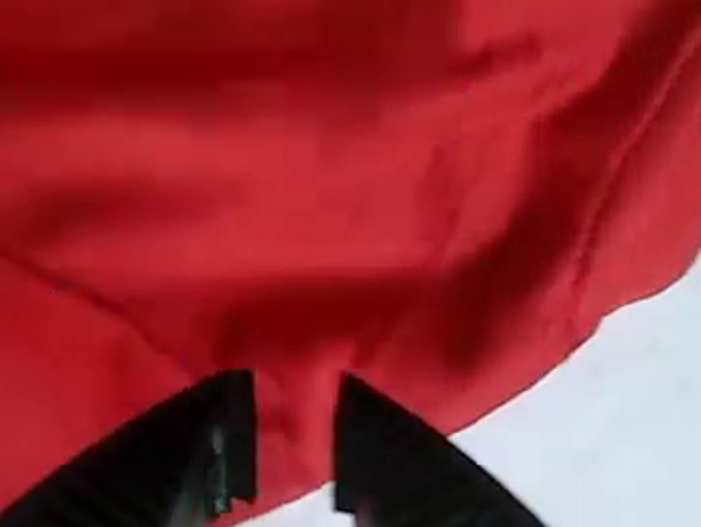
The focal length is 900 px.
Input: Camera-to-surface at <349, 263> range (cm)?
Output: 17.3 cm
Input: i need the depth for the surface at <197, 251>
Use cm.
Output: 17.1 cm
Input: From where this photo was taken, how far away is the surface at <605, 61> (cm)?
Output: 15.6 cm
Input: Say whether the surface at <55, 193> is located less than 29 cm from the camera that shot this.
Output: Yes
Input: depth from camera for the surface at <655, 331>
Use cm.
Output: 17.9 cm
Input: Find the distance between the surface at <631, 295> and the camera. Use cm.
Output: 17.3 cm
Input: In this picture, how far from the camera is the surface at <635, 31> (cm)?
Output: 15.4 cm
